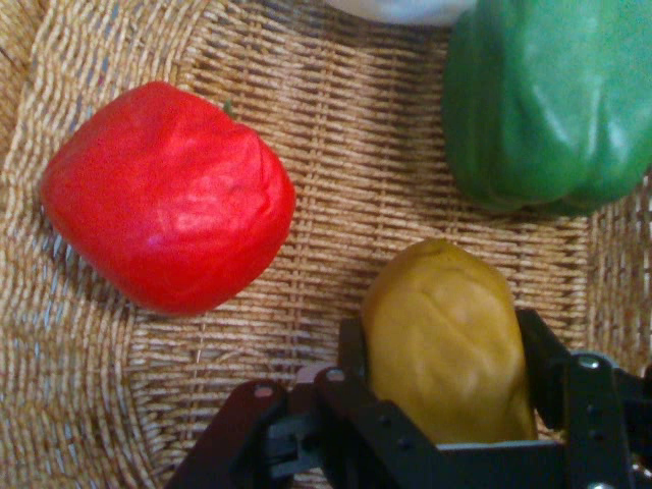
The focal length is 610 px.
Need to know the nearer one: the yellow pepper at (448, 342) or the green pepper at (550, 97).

The yellow pepper

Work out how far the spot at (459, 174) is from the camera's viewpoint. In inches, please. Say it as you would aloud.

Nine inches

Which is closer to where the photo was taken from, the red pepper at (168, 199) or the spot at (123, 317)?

The red pepper at (168, 199)

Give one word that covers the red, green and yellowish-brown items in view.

Vegetables

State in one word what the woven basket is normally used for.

Storage

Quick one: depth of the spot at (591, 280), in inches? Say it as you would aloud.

Ten inches

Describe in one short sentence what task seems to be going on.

A gripper seems to be picking up or placing a yellowish-brown vegetable-like object in a woven basket.

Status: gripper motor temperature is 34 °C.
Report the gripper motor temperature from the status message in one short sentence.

The gripper motor temperature is 34 °C.

